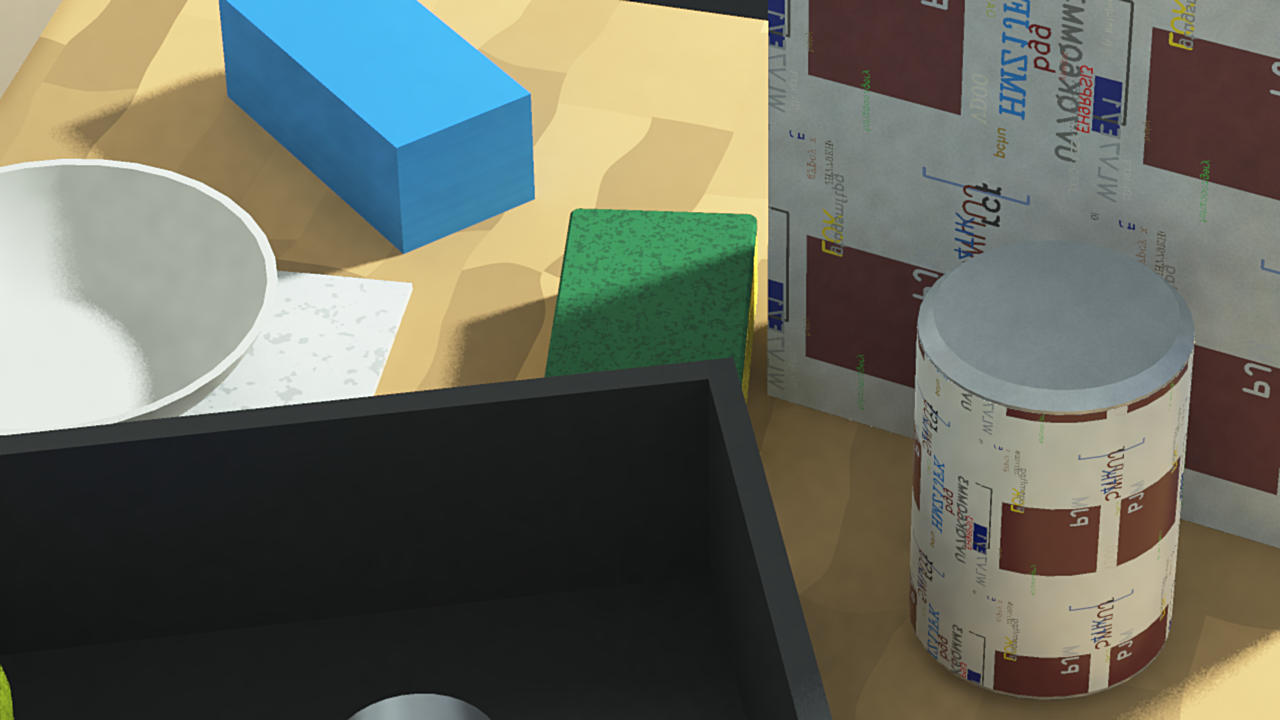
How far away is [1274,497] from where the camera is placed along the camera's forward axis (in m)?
1.188

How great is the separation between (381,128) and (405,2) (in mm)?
72

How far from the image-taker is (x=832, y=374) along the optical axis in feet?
4.072

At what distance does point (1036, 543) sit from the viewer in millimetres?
1111

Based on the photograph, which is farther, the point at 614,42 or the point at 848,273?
the point at 614,42

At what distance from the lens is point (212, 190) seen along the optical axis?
4.217 ft

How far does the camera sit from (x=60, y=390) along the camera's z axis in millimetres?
1257

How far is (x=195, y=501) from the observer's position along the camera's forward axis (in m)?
1.145

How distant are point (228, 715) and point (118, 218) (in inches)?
8.40

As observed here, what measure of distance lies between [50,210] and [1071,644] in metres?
0.367

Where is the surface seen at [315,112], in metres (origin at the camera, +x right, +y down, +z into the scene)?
(-0.105, -0.080, 1.336)

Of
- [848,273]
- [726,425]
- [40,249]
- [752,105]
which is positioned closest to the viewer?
[726,425]

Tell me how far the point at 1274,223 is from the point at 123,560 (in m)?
0.331

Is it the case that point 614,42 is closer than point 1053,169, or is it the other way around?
point 1053,169

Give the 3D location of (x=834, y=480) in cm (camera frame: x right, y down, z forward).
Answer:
(5.8, 3.6, 122.7)

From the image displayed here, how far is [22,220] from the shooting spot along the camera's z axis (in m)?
1.298

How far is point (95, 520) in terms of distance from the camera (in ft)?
3.753
